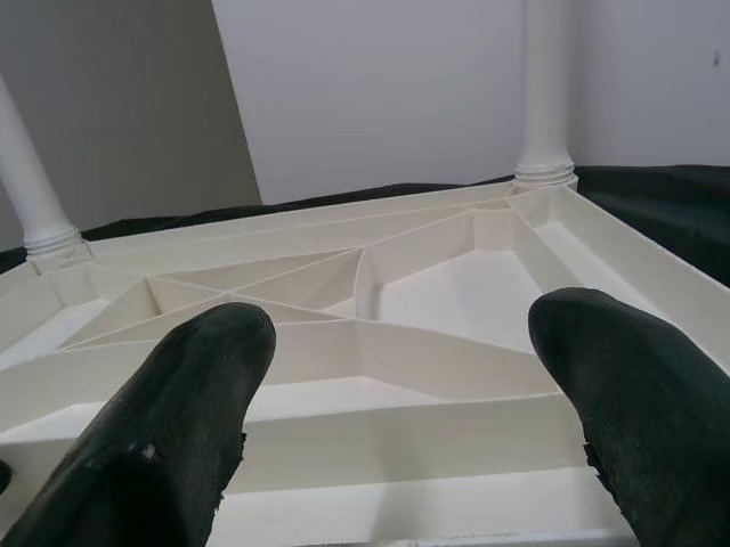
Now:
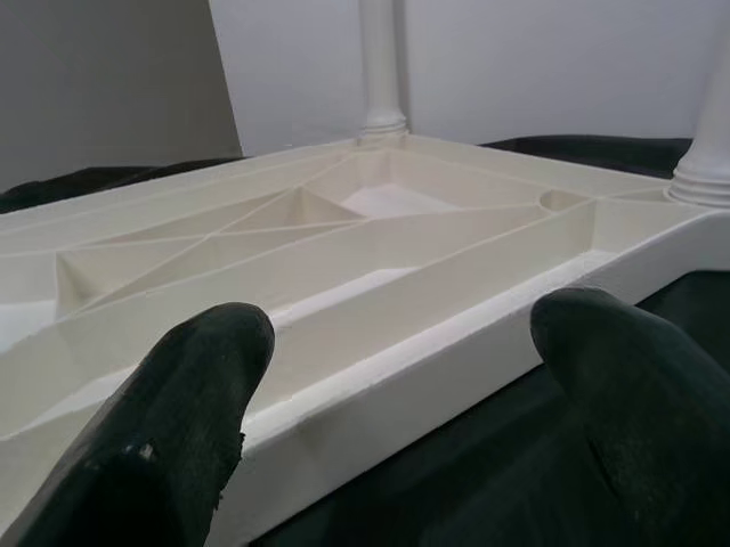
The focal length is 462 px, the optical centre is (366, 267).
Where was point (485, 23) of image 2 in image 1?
[475, 65]
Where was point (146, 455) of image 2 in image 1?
on the gripper
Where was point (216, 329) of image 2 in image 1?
on the gripper
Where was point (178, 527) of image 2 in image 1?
on the gripper
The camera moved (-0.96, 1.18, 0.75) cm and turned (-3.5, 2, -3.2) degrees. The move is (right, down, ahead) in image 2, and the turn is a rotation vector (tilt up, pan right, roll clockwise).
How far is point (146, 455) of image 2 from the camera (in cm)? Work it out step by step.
Match in image 1: it moves with the camera, so can't triangulate
Depth: about 5.6 cm
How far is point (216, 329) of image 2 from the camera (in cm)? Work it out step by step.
Match in image 1: it moves with the camera, so can't triangulate
Depth: about 8.0 cm
